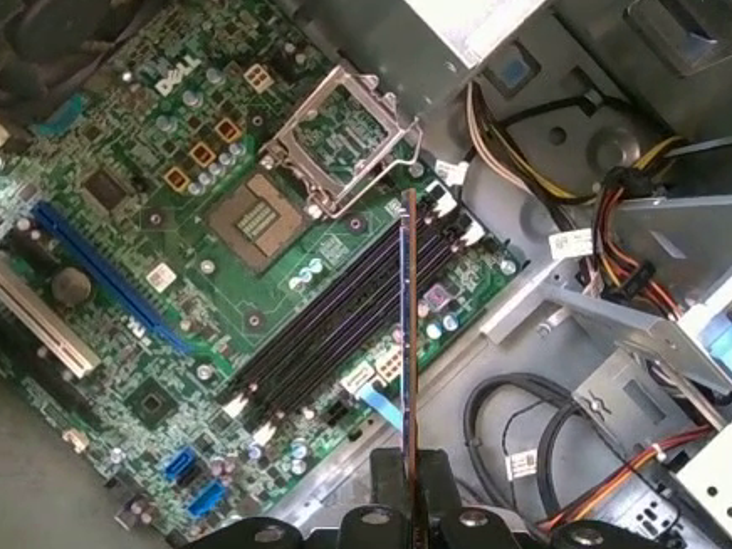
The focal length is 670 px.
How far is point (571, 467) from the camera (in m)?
0.375
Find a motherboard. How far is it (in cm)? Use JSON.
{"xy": [170, 267], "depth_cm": 35.4}
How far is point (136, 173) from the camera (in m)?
0.351
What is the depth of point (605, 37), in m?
0.331
